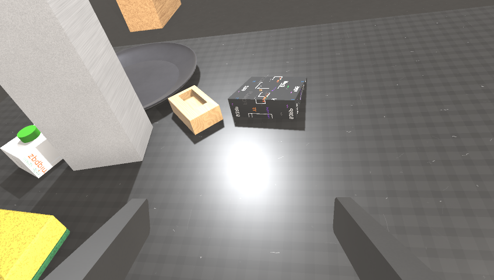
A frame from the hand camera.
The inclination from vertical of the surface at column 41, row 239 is 1°.
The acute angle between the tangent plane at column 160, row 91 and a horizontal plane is 0°.
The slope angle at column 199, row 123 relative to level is 90°.
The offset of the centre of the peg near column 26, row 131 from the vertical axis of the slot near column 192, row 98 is 225mm.
